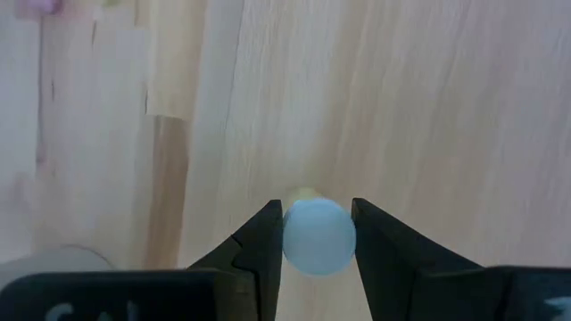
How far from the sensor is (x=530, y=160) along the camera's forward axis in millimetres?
144

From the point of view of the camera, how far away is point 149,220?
227 millimetres

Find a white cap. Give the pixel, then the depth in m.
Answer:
[318, 236], 0.096 m

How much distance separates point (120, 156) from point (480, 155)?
24.2 centimetres

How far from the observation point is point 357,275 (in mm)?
162

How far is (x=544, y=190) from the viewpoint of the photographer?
0.144 metres

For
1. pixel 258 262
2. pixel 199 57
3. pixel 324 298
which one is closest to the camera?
pixel 258 262

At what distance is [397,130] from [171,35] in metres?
0.170

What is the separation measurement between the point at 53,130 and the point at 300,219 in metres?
0.238

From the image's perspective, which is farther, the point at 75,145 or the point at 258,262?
the point at 75,145

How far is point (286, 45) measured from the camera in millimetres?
153

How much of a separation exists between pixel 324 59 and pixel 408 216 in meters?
0.095

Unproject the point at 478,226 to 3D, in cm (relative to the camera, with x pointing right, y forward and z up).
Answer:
(10.0, 15.1, -3.3)

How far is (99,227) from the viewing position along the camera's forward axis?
0.234 metres

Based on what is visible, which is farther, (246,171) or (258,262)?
(246,171)

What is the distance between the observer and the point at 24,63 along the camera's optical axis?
0.740 ft

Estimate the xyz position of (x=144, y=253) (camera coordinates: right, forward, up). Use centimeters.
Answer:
(-11.5, 23.1, -7.3)

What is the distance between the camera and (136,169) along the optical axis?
0.733ft
